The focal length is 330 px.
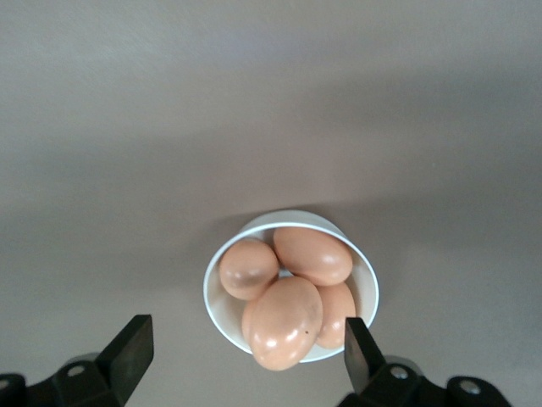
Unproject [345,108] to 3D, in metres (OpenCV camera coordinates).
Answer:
(0.049, -0.065, 0.218)

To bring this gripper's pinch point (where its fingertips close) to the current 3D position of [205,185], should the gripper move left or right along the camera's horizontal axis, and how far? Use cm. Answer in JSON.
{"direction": "left", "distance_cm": 4.0}

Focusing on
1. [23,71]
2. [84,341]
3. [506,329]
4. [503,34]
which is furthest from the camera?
[84,341]

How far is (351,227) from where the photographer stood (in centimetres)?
25.3

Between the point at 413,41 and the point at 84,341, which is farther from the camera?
the point at 84,341

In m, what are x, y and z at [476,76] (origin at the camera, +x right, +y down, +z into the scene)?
(0.129, -0.081, 0.206)

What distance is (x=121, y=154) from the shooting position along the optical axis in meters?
0.240

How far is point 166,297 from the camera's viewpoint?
29.1 centimetres

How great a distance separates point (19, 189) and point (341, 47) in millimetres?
264

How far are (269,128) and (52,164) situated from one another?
16.9 cm

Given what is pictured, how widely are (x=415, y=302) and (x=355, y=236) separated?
0.277ft

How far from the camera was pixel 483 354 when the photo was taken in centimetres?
29.6

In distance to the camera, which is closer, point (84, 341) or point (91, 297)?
point (91, 297)

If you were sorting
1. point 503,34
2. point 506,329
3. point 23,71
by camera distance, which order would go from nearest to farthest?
point 503,34 < point 23,71 < point 506,329

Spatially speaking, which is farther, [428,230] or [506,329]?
[506,329]

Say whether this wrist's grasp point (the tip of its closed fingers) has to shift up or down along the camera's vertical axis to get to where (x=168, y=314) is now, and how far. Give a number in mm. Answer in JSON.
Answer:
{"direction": "down", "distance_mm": 40}

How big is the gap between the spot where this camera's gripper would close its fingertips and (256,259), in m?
0.064

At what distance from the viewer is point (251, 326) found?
215mm

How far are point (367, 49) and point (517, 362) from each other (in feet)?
1.005

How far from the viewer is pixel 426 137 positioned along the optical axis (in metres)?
0.223

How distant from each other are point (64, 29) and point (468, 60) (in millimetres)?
258

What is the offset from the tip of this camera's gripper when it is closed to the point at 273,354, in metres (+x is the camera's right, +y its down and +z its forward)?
(0.011, 0.032, 0.037)

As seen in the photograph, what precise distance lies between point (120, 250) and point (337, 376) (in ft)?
0.769

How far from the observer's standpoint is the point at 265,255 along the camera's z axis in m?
0.228

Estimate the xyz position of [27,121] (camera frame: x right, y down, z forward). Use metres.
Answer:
(-0.178, -0.060, 0.235)

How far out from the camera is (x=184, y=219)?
0.848 ft

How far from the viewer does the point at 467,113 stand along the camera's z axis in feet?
0.707
